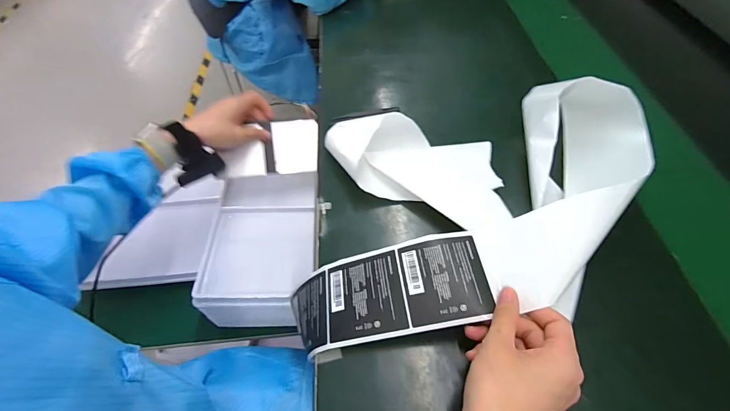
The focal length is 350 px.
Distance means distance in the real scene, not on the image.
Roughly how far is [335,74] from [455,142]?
0.27 meters

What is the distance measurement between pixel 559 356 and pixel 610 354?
0.12 m

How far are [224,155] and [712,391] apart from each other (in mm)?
622

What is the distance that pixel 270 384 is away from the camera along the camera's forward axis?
41.3 cm

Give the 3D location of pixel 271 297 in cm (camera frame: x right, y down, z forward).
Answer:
(-13.6, 13.3, 51.1)

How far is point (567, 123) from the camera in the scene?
1.611ft

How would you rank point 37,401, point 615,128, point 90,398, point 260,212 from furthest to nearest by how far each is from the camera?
point 260,212, point 615,128, point 90,398, point 37,401

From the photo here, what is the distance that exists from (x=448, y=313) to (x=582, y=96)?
356 mm

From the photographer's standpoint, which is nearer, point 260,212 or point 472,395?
point 472,395

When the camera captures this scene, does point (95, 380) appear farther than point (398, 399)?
No

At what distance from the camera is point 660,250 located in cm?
37.4

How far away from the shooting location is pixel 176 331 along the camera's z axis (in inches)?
23.19

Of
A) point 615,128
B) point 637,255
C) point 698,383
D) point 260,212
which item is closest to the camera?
point 698,383

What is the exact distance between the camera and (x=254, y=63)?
1094mm

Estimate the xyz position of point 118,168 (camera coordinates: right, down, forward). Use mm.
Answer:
(-296, -44, 424)

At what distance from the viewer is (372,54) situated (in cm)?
65.2

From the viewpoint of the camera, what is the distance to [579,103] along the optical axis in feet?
1.56

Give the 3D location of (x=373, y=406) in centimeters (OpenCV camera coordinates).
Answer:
(0.8, 18.1, 31.8)

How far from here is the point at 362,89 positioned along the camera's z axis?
613mm

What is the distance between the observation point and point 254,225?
0.60 metres

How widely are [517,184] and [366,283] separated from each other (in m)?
0.22

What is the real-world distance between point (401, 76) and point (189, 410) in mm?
550

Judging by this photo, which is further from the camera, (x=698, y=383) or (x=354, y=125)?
(x=354, y=125)
